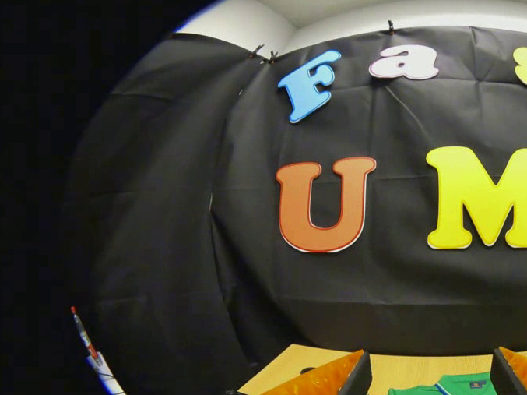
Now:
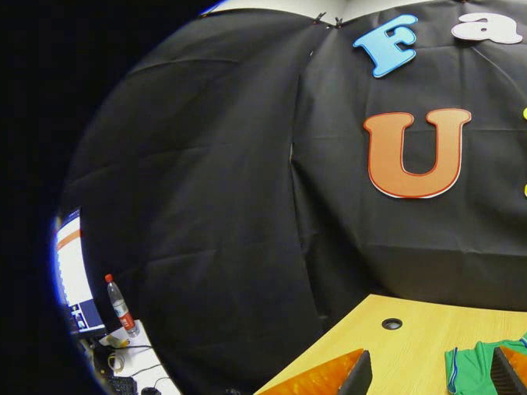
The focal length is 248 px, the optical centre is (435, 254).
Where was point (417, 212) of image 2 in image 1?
[326, 266]
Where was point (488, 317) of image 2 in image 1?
[404, 364]
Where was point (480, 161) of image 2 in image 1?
[385, 211]
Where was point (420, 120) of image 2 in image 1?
[327, 170]
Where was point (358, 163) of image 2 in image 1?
[270, 216]
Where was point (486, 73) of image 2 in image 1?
[395, 115]
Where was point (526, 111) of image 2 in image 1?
[429, 155]
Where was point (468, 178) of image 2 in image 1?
[372, 230]
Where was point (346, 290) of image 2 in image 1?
[270, 338]
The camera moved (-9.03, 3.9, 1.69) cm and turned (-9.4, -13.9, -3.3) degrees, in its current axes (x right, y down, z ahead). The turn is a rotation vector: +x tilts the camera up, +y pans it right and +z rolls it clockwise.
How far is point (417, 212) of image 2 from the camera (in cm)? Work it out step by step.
Match in image 1: (326, 266)
Lens distortion: too large to triangulate
Estimated depth ~ 65.0 cm
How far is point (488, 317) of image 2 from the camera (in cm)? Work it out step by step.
Match in image 1: (404, 364)
Lens distortion: too large to triangulate
Estimated depth ~ 63.1 cm
